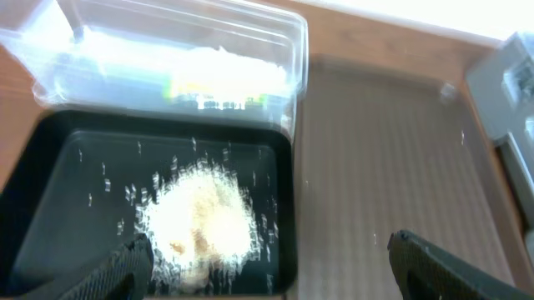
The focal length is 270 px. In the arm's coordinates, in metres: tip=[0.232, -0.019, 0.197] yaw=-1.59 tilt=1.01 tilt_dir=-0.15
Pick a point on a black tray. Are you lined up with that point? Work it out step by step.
Black tray: pixel (58, 232)
Going straight down, the gripper lands at: (225, 288)
Gap right in the image ≈ -0.167 m
Gap up in the image ≈ 0.045 m
Image right, in the arm's axes = (cos(yaw), sin(yaw)) = (cos(-1.59), sin(-1.59)) = (-0.019, -1.000)
Image up, in the arm's axes = (-sin(yaw), cos(yaw)) = (1.000, -0.019)
Move = gap right · image right + gap up · image up = -0.167 · (-0.019, -1.000) + 0.045 · (1.000, -0.019) = (0.048, 0.166) m
New position = tip + move = (0.232, -0.019) + (0.048, 0.166) = (0.280, 0.147) m
Length of the move = √(0.048² + 0.166²) = 0.173 m
Lined up (within 0.02 m)? 0.173 ≥ 0.02, so no
